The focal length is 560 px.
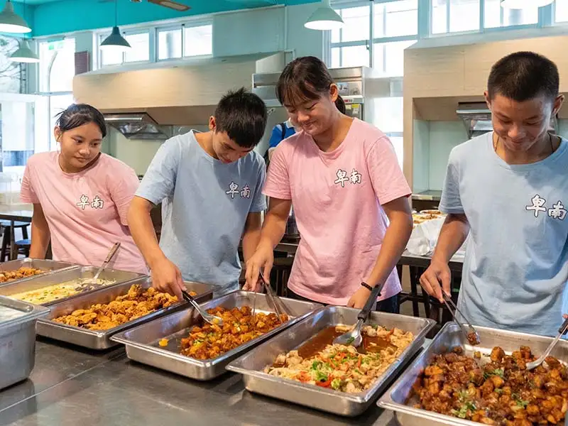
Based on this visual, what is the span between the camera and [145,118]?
7695 millimetres

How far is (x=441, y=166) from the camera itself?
6250 millimetres

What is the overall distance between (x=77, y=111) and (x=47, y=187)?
1.23ft

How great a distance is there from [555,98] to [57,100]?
9.62 m

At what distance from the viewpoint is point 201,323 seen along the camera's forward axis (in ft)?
5.68

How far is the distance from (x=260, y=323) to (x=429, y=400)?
620mm

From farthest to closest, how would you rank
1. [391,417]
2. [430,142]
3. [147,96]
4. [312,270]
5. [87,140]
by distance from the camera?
[147,96] → [430,142] → [87,140] → [312,270] → [391,417]

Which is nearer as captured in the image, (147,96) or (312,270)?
(312,270)

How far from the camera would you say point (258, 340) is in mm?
1458

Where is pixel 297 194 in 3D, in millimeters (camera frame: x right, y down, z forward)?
(46, -63, 1940)

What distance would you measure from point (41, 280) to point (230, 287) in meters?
0.72

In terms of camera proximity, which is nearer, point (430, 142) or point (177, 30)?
point (430, 142)

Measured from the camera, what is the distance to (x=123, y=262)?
2.41m

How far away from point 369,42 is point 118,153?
4242 millimetres

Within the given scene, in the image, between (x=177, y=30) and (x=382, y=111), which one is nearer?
(x=382, y=111)

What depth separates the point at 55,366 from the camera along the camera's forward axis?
1.43 metres

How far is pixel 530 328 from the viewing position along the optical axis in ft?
5.27

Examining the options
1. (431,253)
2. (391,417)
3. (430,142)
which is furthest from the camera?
(430,142)

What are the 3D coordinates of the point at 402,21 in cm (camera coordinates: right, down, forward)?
(139, -225, 655)

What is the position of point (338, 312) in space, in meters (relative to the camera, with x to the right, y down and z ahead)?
(0.17, 0.31, 1.71)

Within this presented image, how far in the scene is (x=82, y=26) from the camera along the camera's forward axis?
28.3 ft

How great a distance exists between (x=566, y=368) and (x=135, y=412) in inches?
39.3

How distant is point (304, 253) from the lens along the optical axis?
1.96 m
